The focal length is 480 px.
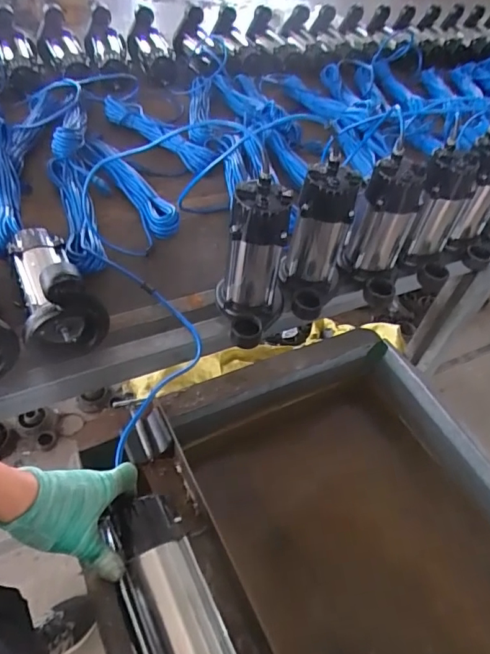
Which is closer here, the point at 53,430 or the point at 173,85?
the point at 173,85

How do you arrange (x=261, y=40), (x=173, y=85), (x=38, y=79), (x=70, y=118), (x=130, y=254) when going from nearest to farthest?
(x=130, y=254) < (x=70, y=118) < (x=38, y=79) < (x=173, y=85) < (x=261, y=40)

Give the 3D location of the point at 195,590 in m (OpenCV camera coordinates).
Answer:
(-0.051, 0.269, 0.488)

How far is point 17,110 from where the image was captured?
111.3 cm

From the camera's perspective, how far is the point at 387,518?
0.799 metres

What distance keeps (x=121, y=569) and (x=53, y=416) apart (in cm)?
114.6

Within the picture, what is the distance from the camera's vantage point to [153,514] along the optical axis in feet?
1.706

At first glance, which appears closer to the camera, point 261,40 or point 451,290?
point 451,290

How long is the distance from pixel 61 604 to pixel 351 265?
1.050 m

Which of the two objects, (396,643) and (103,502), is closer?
(103,502)

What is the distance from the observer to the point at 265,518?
2.648 feet

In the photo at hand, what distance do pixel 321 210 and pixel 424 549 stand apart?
565 millimetres

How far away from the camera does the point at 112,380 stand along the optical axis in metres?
0.781

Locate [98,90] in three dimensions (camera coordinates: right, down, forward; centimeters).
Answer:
(-35.7, -57.4, 116.4)

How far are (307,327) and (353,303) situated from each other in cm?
74.8

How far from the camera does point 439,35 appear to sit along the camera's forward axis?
1673 mm

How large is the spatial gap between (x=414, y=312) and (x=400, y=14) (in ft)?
3.469

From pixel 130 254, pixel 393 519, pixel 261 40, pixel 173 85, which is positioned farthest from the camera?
pixel 261 40

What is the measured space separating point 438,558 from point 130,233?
2.790 ft

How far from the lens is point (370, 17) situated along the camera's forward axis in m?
1.566

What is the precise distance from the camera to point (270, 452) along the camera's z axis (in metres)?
0.857

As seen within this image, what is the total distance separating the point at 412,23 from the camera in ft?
5.269

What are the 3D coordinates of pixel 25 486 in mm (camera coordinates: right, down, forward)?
(-201, 145, 437)
